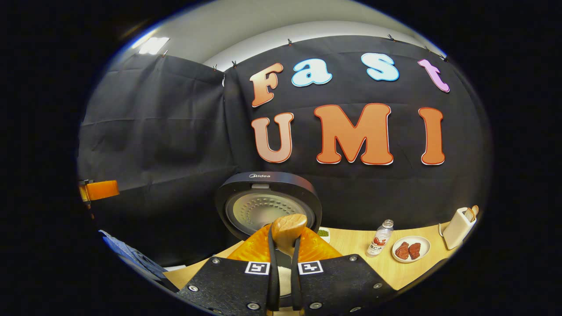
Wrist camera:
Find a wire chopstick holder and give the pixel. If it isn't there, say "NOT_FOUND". NOT_FOUND
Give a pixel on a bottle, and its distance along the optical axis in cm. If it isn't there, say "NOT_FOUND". x=380, y=237, 30.5 cm
